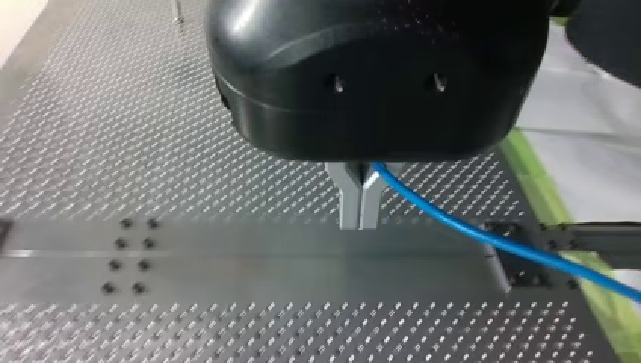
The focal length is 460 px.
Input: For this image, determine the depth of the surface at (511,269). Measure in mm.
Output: The estimated depth of the surface at (511,269) from the camera is 555 mm.
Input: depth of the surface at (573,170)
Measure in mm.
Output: From the lens, the surface at (573,170) is about 706 mm away.
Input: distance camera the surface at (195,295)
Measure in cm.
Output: In camera coordinates, the surface at (195,295) has a depth of 49.2 cm.
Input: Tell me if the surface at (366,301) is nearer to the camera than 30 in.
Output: yep
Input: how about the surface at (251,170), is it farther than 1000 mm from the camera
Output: nope
